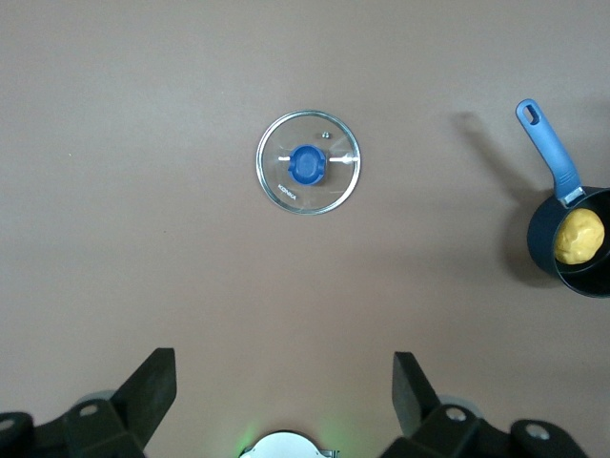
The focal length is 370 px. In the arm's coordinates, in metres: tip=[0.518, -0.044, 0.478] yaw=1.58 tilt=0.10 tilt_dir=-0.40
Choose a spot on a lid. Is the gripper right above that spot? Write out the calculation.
Lid: pixel (309, 164)
Where the gripper would land: (312, 220)
Offset right in the image: about -0.002 m
Offset up in the image: about 0.094 m
Image right, in the arm's axes = (cos(yaw), sin(yaw)) = (cos(1.58), sin(1.58)) = (-0.009, 1.000)
Image up, in the arm's axes = (-sin(yaw), cos(yaw)) = (-1.000, -0.009)
Move = offset right * image right + offset up * image up = -0.002 * (-0.009, 1.000) + 0.094 * (-1.000, -0.009) = (-0.094, -0.003) m
New position = tip + move = (0.518, -0.044) + (-0.094, -0.003) = (0.424, -0.047) m
Distance to move = sqrt((-0.094)^2 + (-0.003)^2) = 0.094 m
Lined up (within 0.02 m)? 0.094 >= 0.02, so no
